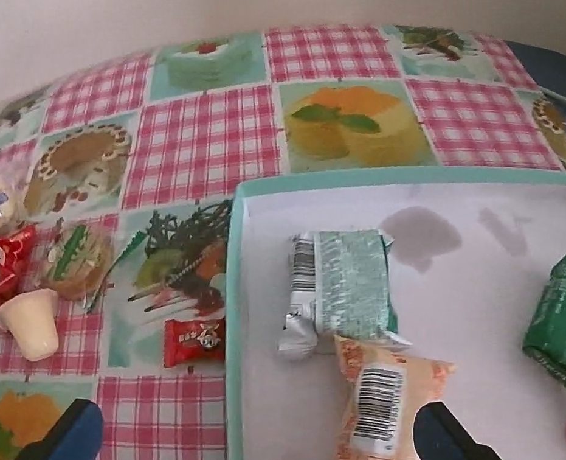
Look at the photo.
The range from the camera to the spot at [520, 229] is 8.8 in.
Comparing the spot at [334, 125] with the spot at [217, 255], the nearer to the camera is the spot at [217, 255].
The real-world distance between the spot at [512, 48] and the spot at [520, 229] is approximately 11.6 in.
